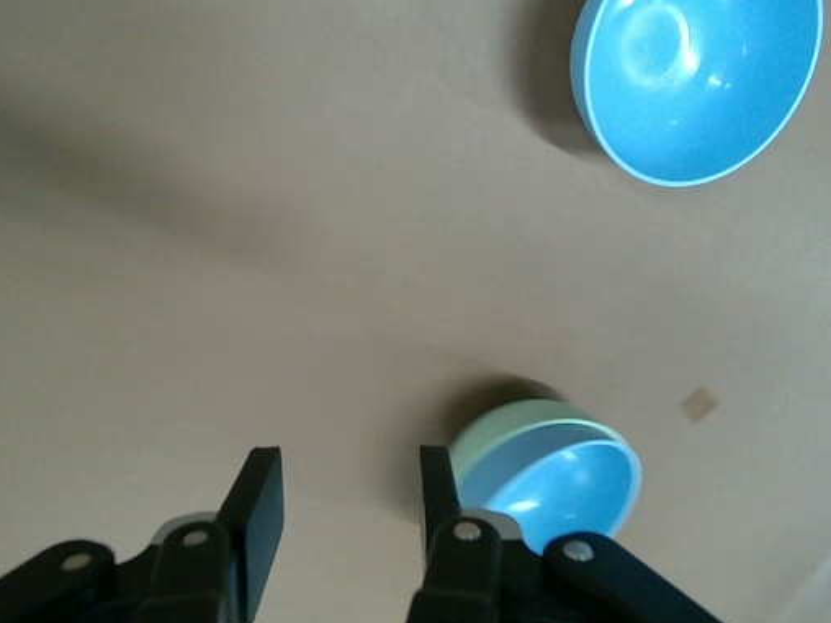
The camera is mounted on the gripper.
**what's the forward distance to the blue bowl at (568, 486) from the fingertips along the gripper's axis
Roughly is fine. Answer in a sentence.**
The along-axis distance from the fingertips to the blue bowl at (568, 486) works out to 27 centimeters.

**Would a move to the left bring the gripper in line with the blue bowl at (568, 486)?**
No

